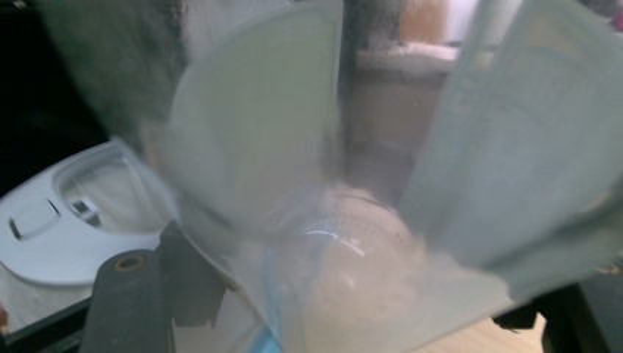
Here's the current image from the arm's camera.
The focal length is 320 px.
depth margin pixel (x=99, y=181) over pixel (x=34, y=266) (centimeters): 11.9
pixel (x=31, y=193) depth (from camera) (centimeters): 20.6
distance camera to pixel (x=72, y=246) (centimeters): 16.3
